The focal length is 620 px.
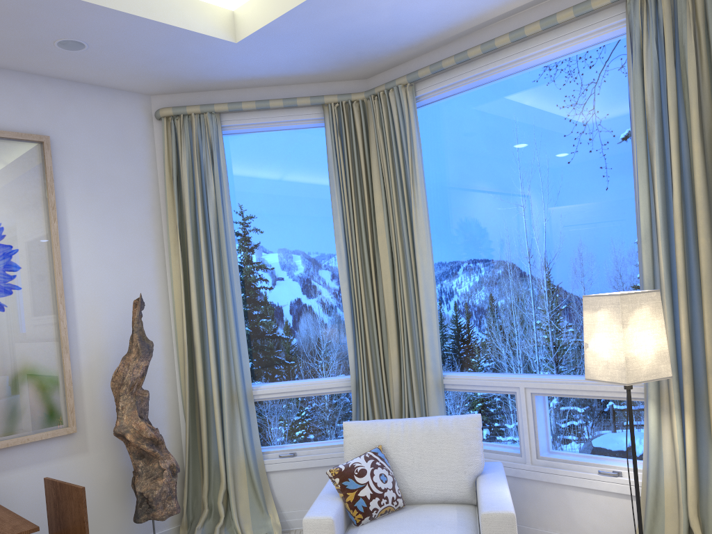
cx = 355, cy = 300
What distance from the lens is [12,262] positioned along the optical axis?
288 cm

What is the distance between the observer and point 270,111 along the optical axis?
136 inches

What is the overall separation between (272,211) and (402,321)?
0.99 meters

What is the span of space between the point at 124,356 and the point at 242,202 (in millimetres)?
1083

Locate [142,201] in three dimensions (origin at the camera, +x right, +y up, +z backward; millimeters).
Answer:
(-1169, 542, -3378)

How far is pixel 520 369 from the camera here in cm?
302

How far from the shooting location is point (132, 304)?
3.30 m

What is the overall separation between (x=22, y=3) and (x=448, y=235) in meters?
2.14

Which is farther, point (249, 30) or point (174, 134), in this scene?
point (174, 134)

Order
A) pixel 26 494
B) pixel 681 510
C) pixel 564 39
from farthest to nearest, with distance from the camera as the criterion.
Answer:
pixel 26 494
pixel 564 39
pixel 681 510

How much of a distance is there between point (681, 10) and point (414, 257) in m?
1.60

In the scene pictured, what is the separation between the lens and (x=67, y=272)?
10.1 ft

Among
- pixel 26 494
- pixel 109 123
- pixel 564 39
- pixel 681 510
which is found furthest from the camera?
pixel 109 123

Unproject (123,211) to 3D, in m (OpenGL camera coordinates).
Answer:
(-1.24, 0.48, -3.30)

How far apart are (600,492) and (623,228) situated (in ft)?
3.79

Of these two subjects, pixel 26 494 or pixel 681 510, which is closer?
pixel 681 510

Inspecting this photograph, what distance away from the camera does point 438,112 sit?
3262 millimetres

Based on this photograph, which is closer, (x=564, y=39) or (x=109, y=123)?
(x=564, y=39)

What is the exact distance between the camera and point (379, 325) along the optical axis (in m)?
3.46

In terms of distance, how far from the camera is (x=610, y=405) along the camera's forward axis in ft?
8.74

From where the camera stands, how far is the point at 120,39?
2.72 meters

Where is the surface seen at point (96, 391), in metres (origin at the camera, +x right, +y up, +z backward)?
(-1.32, -0.46, -3.14)

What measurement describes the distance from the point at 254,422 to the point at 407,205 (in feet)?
4.83
